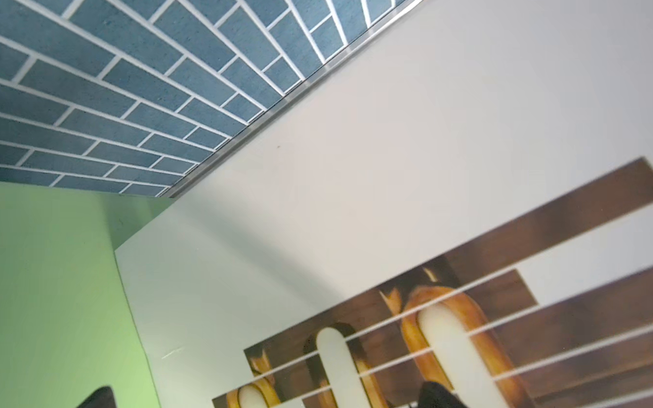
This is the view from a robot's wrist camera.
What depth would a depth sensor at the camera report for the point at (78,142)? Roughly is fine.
Approx. 373 mm.

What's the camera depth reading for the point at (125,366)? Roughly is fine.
Approx. 408 mm.

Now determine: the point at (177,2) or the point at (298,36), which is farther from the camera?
The point at (298,36).

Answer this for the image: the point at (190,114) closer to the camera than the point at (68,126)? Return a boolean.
False

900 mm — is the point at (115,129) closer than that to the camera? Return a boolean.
True

